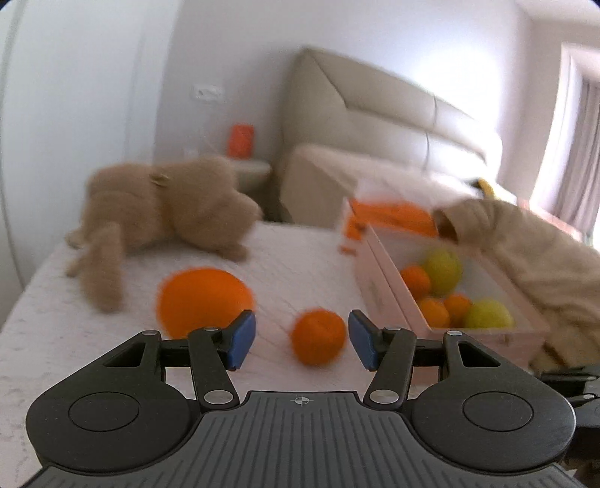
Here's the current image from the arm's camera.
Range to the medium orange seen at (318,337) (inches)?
8.3 in

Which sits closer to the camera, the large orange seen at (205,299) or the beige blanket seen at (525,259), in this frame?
the large orange

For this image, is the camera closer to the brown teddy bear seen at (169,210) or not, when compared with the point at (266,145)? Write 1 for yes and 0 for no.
1

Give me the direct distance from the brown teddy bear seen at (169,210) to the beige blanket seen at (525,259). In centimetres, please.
48.5 cm

